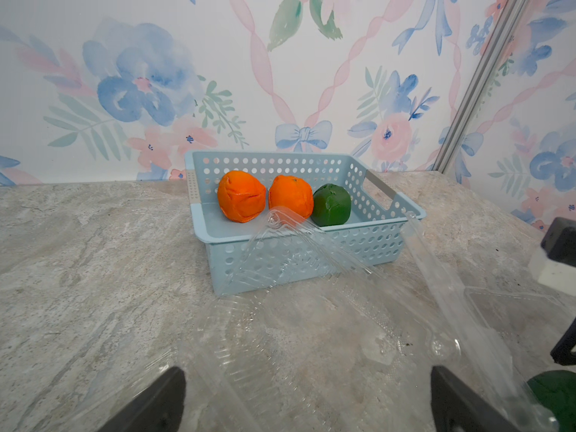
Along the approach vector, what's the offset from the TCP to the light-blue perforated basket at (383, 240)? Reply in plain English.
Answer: The light-blue perforated basket at (383, 240) lies ahead of the gripper tips, along the gripper axis, by 243 mm.
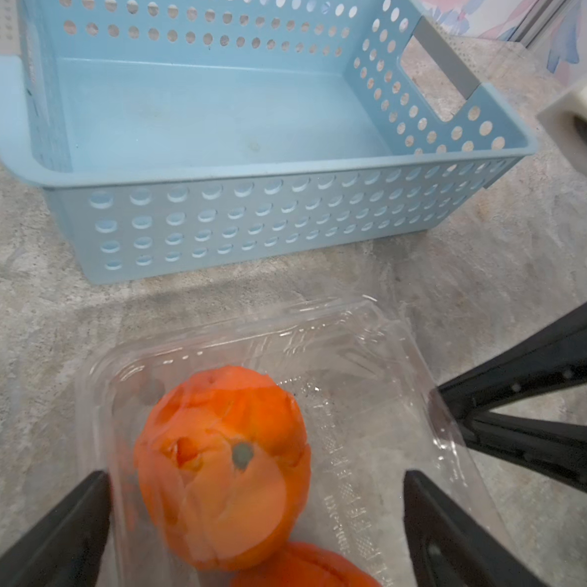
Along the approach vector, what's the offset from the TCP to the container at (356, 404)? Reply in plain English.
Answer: The container at (356, 404) lies ahead of the gripper tips, along the gripper axis, by 85 mm.
